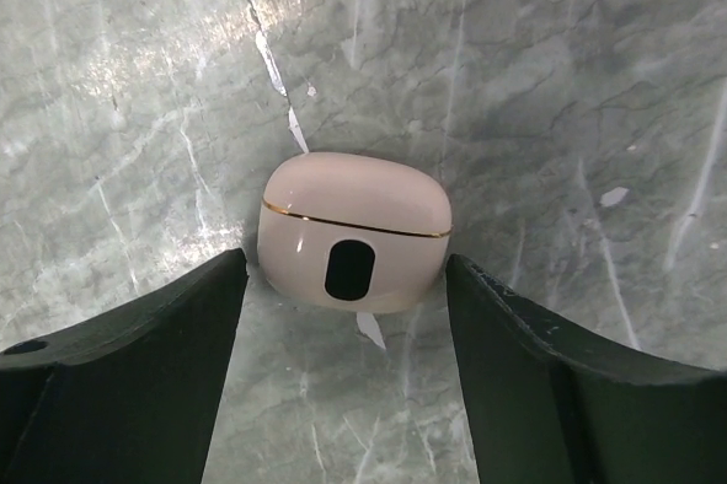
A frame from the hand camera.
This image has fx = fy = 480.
**How far does the beige rounded box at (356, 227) sit from the gripper fingertips? Answer in centimetres. Roughly is fine.**
3 cm

